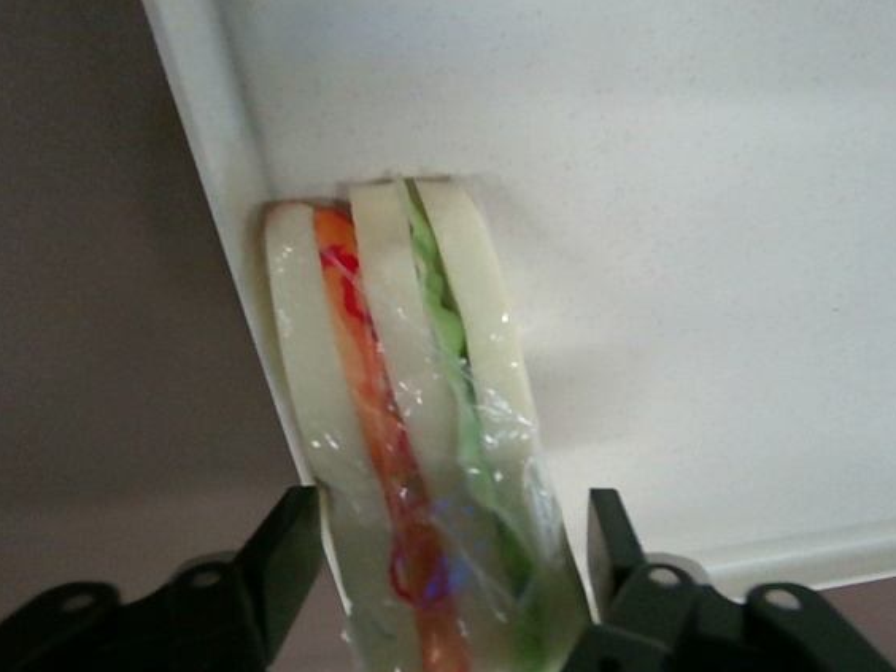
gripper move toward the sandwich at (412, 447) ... Left: 0 in; up: 1 in; back: 1 in
